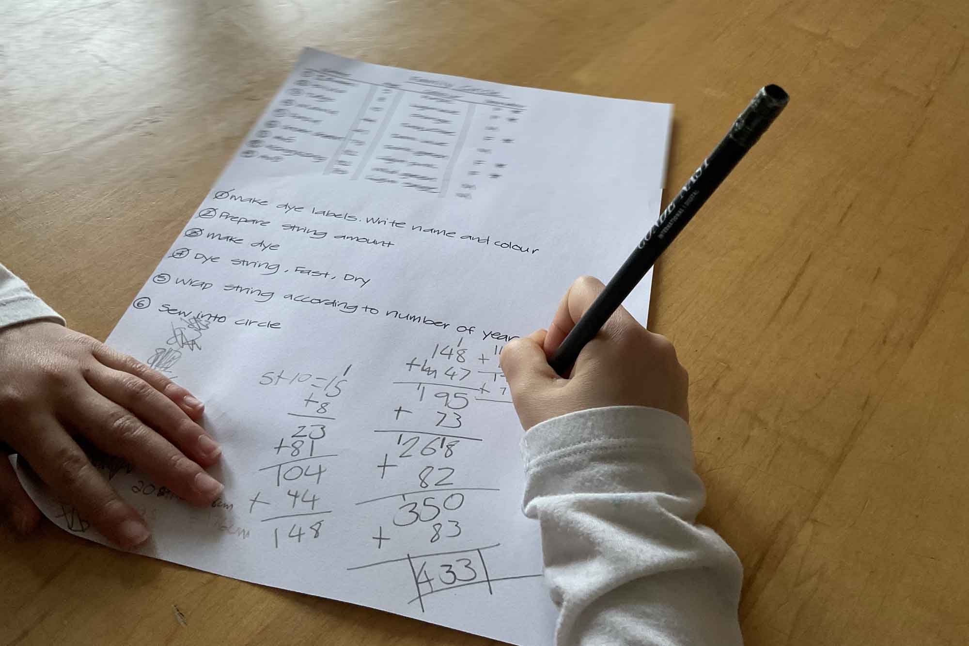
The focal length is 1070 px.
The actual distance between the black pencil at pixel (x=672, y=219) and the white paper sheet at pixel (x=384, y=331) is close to 0.143 m.
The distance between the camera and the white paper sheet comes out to 0.453 m.
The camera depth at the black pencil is 0.366 m.
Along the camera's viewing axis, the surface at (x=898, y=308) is 0.461 m out.
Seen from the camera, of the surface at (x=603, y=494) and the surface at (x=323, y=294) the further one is the surface at (x=323, y=294).
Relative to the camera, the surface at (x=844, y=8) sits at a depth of 0.605 m.
